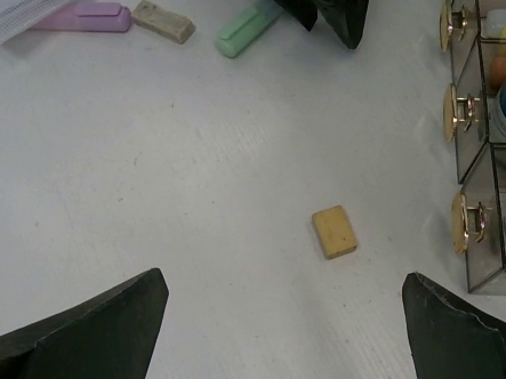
What horizontal direction, left or right, takes the pink highlighter located at [81, 16] to the small tan eraser located at [332, 227] in this picture? Answer: right
Is the small tan eraser located at [332, 227] less than 6 cm wide? Return a boolean. Answer: true
For moving the pink highlighter located at [81, 16] to the small tan eraser located at [332, 227], state the direction in the image: up or down. Answer: down
